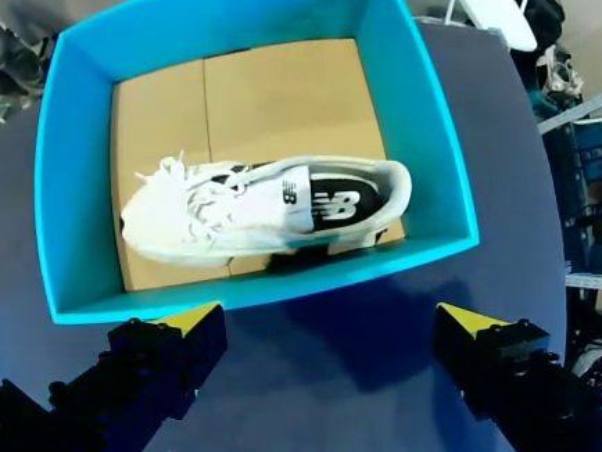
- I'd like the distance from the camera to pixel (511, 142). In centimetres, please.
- around 36 cm
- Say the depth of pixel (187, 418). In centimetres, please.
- around 32 cm
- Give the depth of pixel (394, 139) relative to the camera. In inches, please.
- around 12 in
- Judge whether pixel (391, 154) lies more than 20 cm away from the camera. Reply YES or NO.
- YES
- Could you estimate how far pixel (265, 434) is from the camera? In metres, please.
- around 0.32 m
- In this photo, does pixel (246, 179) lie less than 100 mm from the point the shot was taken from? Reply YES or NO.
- NO
